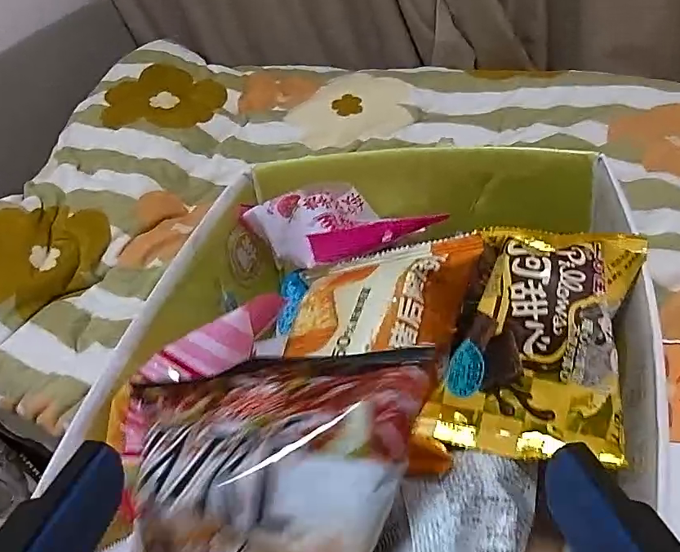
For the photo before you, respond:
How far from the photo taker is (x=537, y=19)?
40.35 inches

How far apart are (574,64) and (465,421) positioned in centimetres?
121.0

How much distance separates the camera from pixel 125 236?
2.672 feet

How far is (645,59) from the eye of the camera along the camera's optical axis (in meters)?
0.980

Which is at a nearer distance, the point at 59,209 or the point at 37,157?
the point at 59,209

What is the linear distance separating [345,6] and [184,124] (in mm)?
567

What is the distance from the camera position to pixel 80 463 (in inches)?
3.58

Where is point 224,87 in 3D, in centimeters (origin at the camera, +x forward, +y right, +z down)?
(112.6, -27.4, -45.6)

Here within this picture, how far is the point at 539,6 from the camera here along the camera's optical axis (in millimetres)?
998

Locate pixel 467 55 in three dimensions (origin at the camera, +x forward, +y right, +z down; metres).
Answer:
(1.132, 0.316, -0.551)

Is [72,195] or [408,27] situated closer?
[72,195]

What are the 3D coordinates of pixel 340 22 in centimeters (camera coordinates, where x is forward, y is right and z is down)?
(124.6, 0.5, -69.4)

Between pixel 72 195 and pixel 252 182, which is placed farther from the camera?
pixel 72 195

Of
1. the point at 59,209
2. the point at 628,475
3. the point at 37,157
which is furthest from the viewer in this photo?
the point at 37,157

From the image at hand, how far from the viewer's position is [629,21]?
934mm

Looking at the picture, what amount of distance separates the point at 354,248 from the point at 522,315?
0.118 metres

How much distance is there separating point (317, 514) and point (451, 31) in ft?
3.990

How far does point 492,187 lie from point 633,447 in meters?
0.190

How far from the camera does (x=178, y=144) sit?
0.965 meters

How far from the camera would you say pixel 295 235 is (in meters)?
0.280

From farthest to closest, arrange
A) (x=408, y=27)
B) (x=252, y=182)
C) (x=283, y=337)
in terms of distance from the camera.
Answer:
(x=408, y=27), (x=252, y=182), (x=283, y=337)

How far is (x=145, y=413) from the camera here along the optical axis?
0.159 meters

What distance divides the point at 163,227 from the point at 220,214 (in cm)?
56.9
